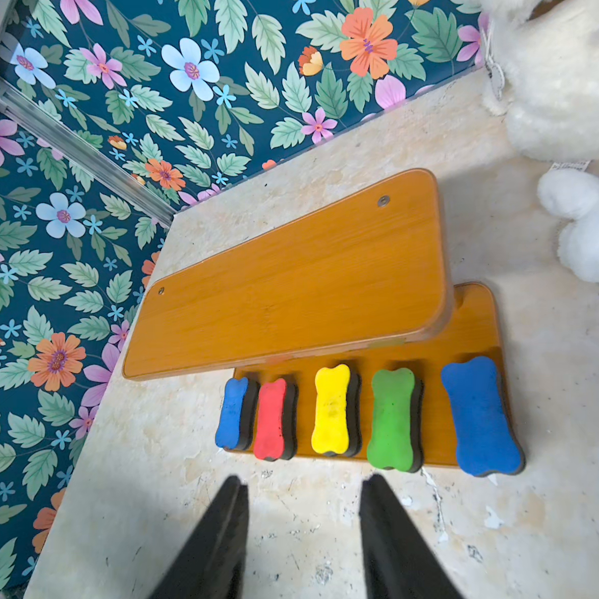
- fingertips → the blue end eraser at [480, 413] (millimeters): 184
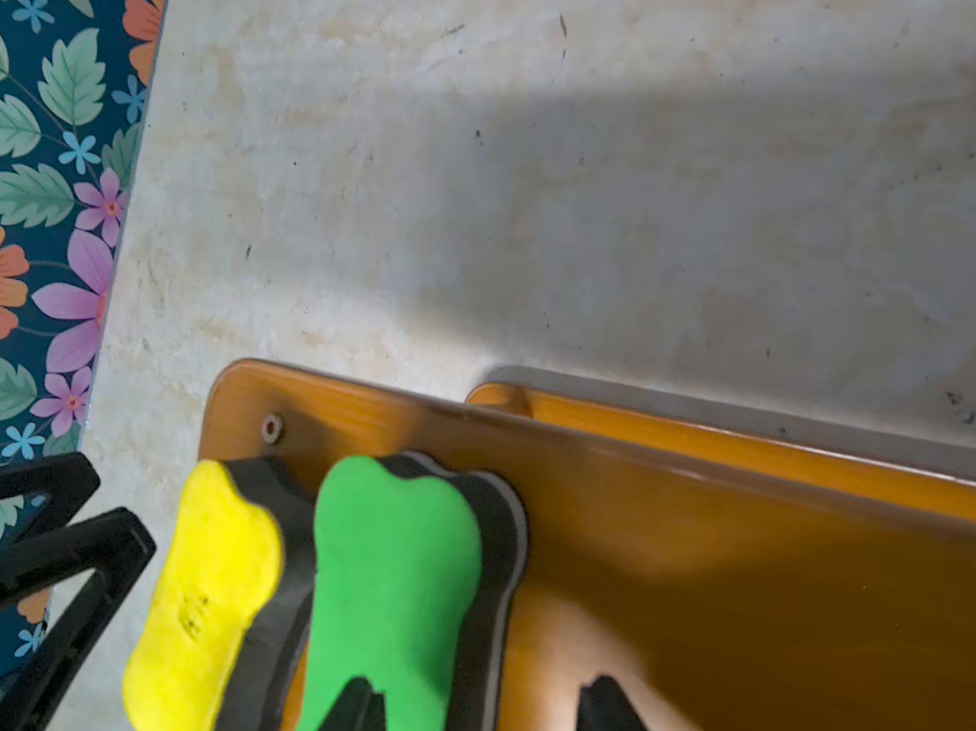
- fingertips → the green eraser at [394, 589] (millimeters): 23
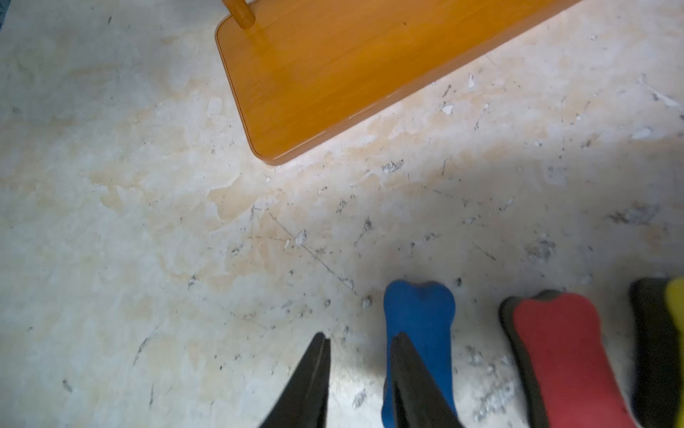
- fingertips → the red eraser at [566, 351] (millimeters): 100
